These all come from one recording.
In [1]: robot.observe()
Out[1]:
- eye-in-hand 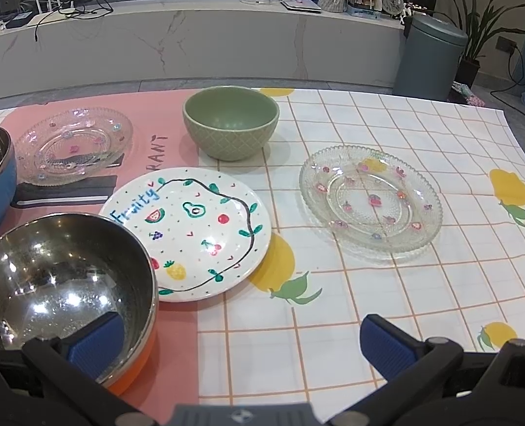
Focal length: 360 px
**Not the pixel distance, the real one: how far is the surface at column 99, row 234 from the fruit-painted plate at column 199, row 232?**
97 millimetres

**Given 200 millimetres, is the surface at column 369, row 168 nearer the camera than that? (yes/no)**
no

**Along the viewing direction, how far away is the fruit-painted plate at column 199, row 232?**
295 millimetres

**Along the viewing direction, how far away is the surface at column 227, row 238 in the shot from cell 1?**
294 millimetres

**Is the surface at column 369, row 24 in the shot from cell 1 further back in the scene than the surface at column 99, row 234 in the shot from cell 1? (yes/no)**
yes

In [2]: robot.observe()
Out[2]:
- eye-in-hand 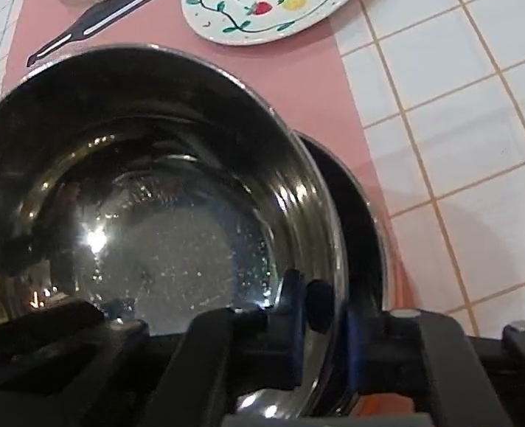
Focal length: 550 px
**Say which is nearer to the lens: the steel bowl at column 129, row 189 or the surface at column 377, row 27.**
the steel bowl at column 129, row 189

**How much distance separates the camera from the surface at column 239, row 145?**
143 millimetres

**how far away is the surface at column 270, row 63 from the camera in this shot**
295 millimetres

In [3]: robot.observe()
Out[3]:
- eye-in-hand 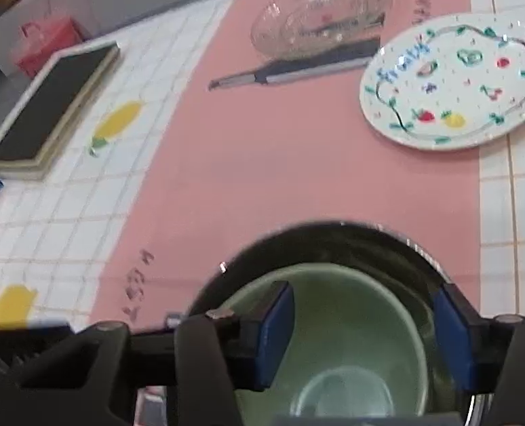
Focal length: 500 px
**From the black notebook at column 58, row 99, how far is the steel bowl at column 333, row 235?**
534 millimetres

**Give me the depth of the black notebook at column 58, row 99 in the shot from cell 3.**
610 millimetres

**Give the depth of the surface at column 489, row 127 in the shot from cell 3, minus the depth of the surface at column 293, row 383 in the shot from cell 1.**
73 millimetres

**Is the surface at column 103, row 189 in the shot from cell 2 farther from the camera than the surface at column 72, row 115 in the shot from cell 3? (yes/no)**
no

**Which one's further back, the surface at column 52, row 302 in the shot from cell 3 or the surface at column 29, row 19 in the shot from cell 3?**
the surface at column 29, row 19 in the shot from cell 3

